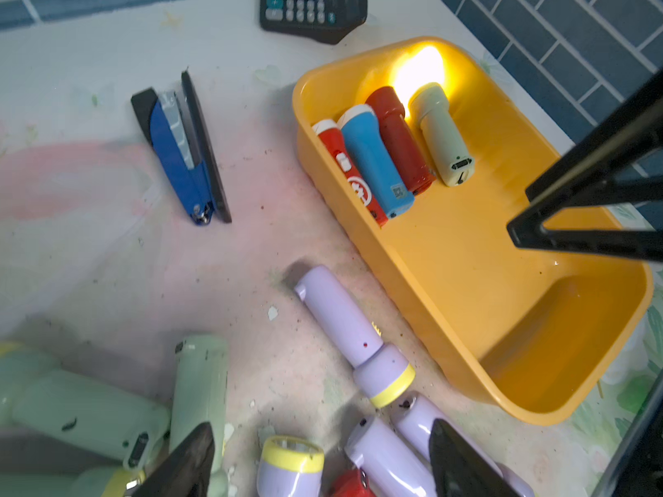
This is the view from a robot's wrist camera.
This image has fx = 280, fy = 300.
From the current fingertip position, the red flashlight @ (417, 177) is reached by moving ten centimetres to the right, three centimetres up and twenty-four centimetres forward.
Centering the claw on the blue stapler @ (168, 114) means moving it fifteen centimetres to the left and nine centimetres up.
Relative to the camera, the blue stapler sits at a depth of twenty-seven centimetres.
